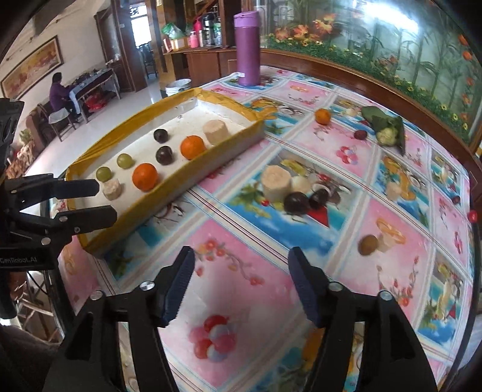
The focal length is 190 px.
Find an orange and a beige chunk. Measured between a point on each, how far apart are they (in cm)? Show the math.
Orange: pixel (193, 146), depth: about 23.1 cm
Beige chunk: pixel (214, 130), depth: about 24.5 cm
Gap across the image: about 3.8 cm
Depth gap = 24.5 - 23.1 = 1.4 cm
Straight-line distance = sqrt(gap across the image^2 + depth gap^2) = sqrt(3.8^2 + 1.4^2) = 4.0 cm
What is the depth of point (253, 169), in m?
0.236
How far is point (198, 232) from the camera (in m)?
0.187
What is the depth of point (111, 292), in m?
0.142
